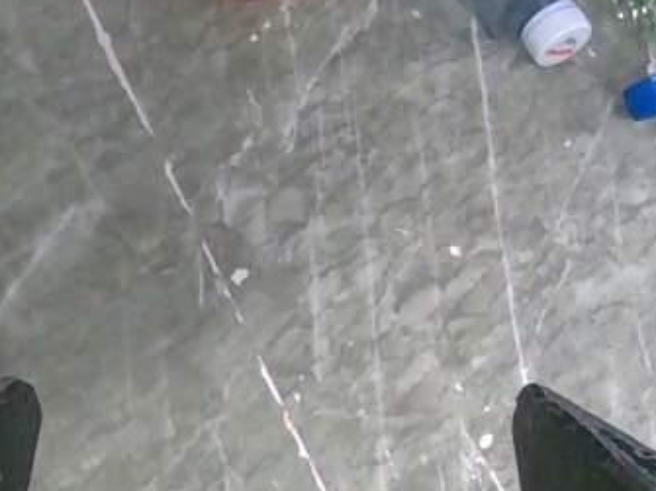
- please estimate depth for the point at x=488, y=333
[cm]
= 42.0
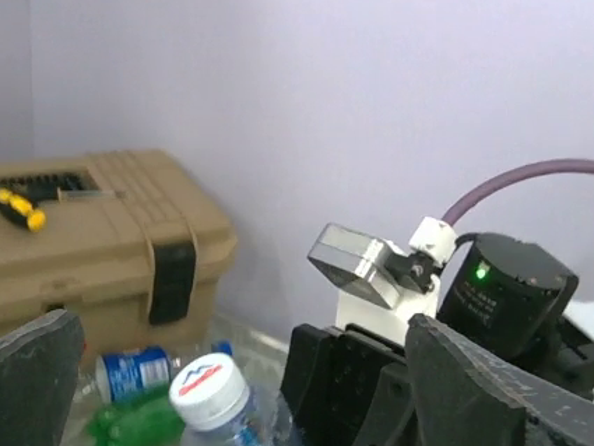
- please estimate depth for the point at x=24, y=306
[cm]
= 59.7
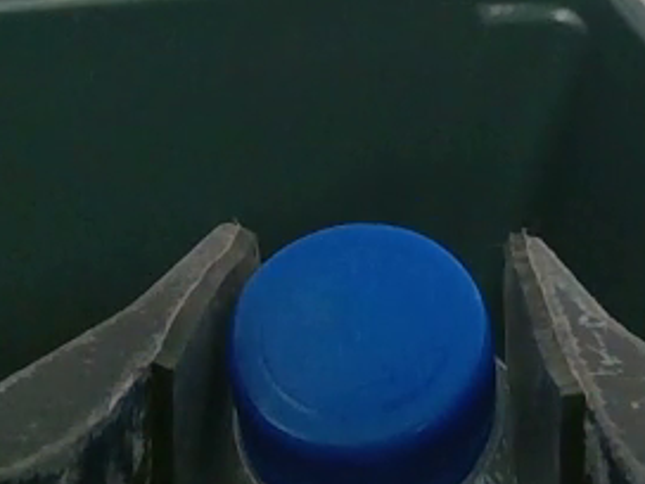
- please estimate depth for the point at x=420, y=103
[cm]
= 34.1
